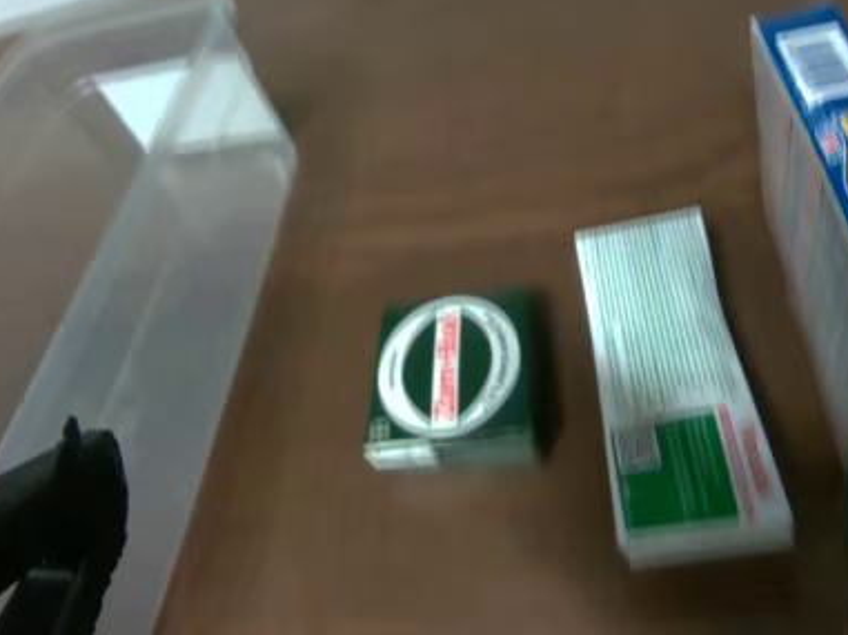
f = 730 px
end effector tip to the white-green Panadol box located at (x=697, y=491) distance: 145 mm
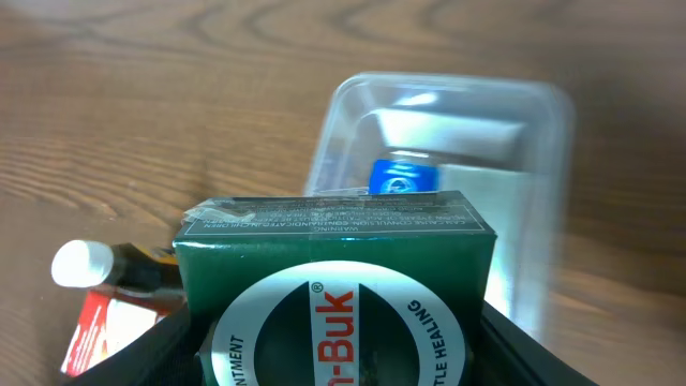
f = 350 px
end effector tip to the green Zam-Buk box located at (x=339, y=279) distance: 34 mm
